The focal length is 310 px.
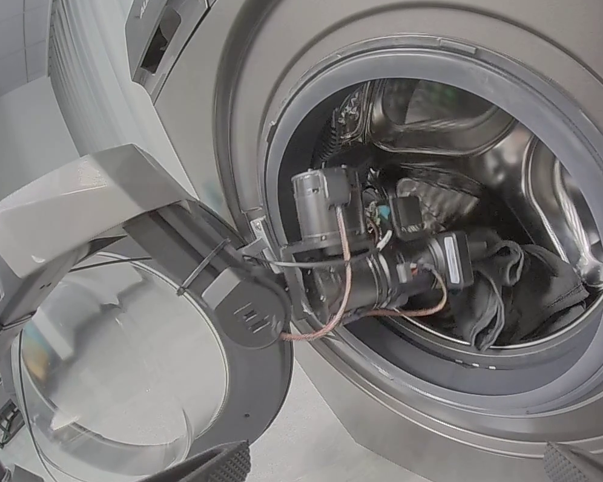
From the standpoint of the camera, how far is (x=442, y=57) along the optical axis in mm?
133

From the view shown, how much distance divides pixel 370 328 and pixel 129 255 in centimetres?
28.1

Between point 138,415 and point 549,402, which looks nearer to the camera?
point 549,402

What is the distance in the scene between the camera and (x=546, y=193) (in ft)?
1.101

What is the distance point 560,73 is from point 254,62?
210mm

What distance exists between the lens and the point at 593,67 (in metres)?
0.087

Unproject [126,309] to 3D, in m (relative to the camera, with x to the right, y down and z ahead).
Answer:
(-0.205, 0.072, 0.351)

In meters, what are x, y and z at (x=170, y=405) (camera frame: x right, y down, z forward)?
(-0.193, 0.218, 0.402)

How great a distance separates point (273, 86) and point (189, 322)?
263 millimetres

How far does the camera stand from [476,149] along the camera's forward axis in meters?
0.391

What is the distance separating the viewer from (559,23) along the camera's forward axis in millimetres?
89

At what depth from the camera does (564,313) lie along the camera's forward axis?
0.263 m

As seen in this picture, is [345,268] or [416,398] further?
[416,398]

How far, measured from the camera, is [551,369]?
0.635 ft

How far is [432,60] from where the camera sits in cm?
13.8

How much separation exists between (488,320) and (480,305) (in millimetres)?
20

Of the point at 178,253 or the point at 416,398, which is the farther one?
the point at 416,398

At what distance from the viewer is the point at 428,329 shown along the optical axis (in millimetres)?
351

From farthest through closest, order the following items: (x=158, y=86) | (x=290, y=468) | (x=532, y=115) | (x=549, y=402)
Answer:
(x=290, y=468) → (x=158, y=86) → (x=549, y=402) → (x=532, y=115)

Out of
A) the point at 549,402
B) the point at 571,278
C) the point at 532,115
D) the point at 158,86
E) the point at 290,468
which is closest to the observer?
the point at 532,115

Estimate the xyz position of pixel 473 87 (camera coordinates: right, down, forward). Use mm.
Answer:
(76, -77, 129)

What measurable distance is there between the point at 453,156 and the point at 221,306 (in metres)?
0.384

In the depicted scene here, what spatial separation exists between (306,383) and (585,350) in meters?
0.827
